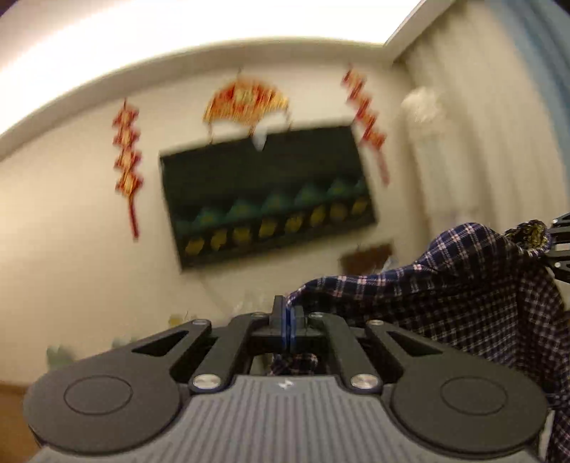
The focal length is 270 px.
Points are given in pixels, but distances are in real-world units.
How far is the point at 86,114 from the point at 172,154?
0.94m

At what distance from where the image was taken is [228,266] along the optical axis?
1.71 meters

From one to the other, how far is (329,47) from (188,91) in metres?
1.14

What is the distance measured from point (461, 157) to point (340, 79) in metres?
1.11

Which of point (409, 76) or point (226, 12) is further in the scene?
point (409, 76)

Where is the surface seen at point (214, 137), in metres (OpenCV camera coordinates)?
(-0.469, -0.688, 1.683)

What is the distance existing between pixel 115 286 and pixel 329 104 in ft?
6.68

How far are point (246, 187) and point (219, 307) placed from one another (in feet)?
2.63

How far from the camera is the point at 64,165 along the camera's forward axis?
1.48 metres

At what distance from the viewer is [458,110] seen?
1.50 m

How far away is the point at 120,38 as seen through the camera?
112.2cm

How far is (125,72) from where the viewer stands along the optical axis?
4.515 feet

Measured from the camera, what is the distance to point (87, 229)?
153.4cm

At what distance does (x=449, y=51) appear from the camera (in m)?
1.35

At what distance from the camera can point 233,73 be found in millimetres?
1692

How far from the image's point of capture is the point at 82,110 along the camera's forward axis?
149.6 cm

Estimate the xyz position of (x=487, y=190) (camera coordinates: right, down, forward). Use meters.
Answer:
(1.416, -0.338, 1.440)

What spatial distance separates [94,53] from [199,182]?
1280 mm

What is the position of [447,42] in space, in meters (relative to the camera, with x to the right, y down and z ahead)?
(1.246, -1.496, 1.315)
